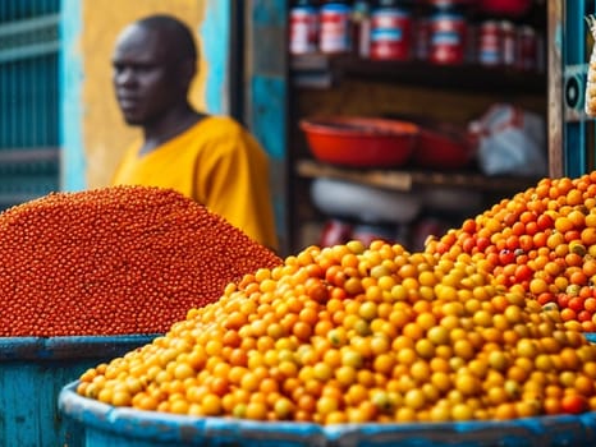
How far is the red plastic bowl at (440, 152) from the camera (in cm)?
611.3
